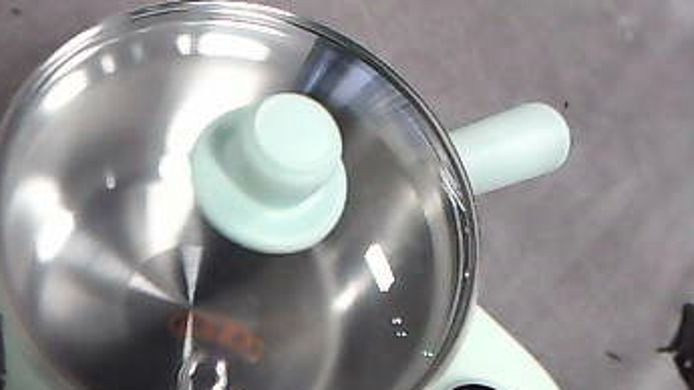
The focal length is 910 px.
(1) need to line the fingers up with the mint-green knob at (270, 171), which way, left or right? Tell me briefly.
Solution: I'd say left.
(2) How far ahead along the tool axis is the mint-green knob at (270, 171) from the TCP? Roughly is fine. Tell me briefly.
Solution: 13 centimeters ahead.
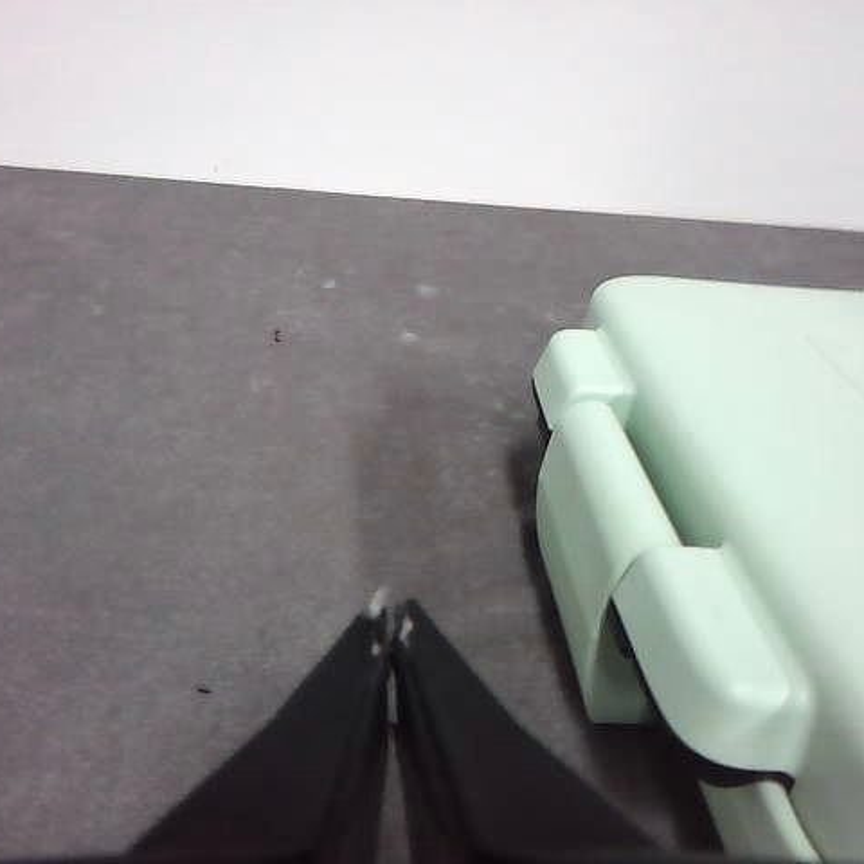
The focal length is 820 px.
(3) need to line the fingers up with the flat griddle cover at (774, 522), which way, left or right? Tell me briefly.
Solution: I'd say right.
(4) How far ahead along the tool axis is the flat griddle cover at (774, 522) from the TCP? Roughly is fine. Tell me briefly.
Solution: 8 centimeters ahead.
